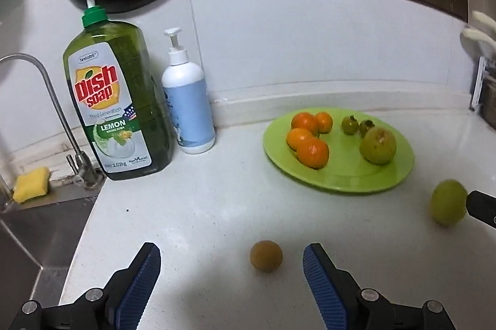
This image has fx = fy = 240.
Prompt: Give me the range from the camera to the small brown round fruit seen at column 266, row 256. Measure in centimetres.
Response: about 18.9 cm

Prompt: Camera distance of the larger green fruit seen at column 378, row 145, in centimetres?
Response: about 25.8 cm

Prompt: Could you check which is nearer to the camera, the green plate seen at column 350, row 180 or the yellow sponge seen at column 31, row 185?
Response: the green plate

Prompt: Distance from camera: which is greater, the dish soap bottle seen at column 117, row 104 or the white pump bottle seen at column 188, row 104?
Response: the white pump bottle

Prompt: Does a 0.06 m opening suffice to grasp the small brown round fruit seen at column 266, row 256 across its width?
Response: yes

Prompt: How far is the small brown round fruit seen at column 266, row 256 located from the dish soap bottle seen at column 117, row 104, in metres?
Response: about 0.241 m

